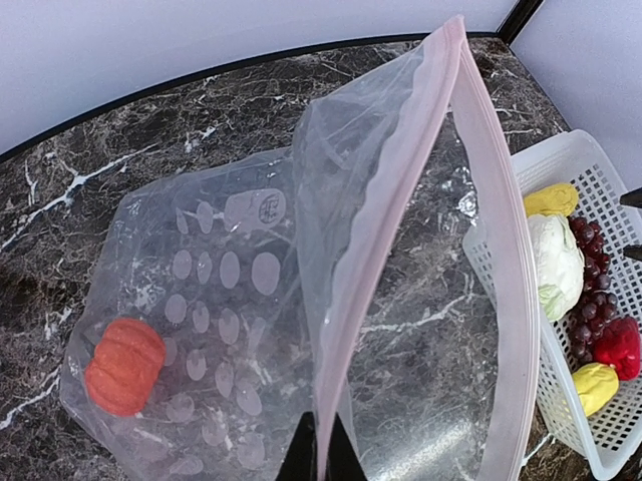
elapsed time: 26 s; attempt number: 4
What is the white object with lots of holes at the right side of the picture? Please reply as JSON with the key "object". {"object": "plastic basket"}
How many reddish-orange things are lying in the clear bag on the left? Just one
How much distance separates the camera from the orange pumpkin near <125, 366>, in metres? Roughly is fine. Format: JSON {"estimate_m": 0.23}
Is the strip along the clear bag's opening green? No, the strip along the bag's opening is pink.
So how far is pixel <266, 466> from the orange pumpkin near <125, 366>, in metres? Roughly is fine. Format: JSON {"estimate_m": 0.15}
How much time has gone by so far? So far, 26 seconds have gone by.
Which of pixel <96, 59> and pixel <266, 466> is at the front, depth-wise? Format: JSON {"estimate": "pixel <266, 466>"}
